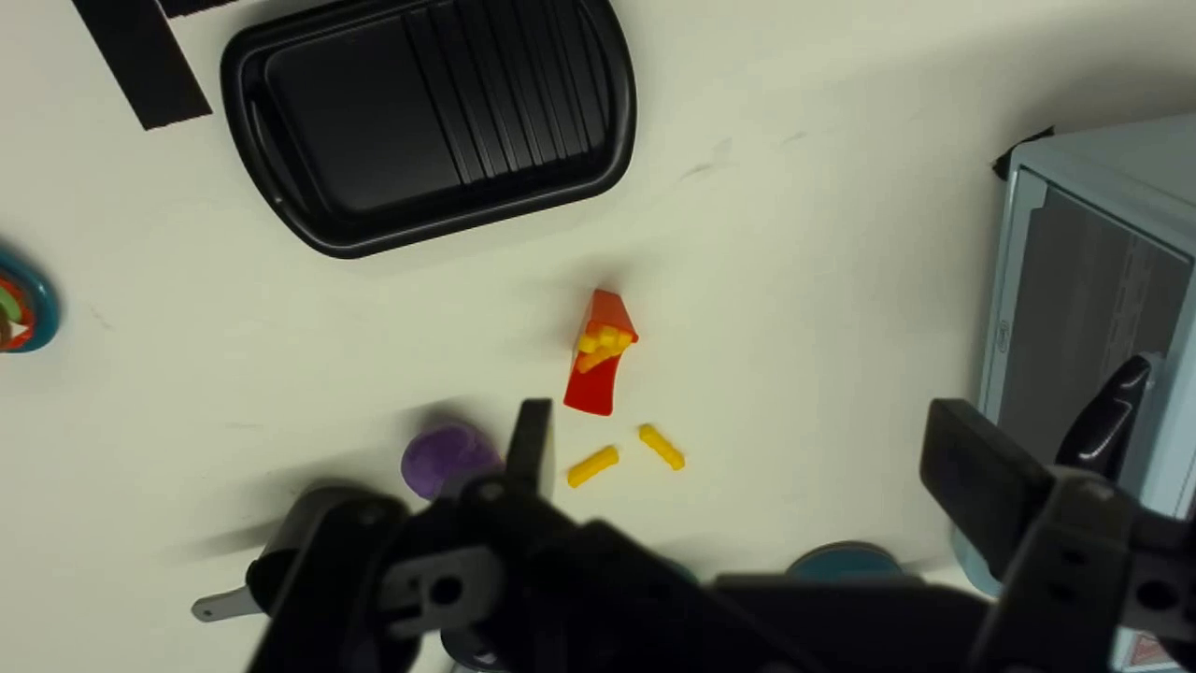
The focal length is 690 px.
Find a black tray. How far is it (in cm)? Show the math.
Position in the image: (434, 115)
Opposite edges: (241, 157), (629, 56)
Size in the image = √((629 - 241)² + (157 - 56)²) = 401 px
Real size ≈ 26.1 cm
Depth = focal length · real size / size in the image = 690 · 26.1 / 401 = 44.9 cm
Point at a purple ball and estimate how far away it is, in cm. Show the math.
Position in the image: (450, 451)
Opposite edges: (402, 476), (487, 439)
Size in the image = √((487 - 402)² + (476 - 439)²) = 93 px
Real size ≈ 7.3 cm
Depth = focal length · real size / size in the image = 690 · 7.3 / 93 = 54.2 cm
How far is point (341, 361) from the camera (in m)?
0.557
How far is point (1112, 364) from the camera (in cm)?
41.2
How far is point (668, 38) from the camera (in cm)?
44.4
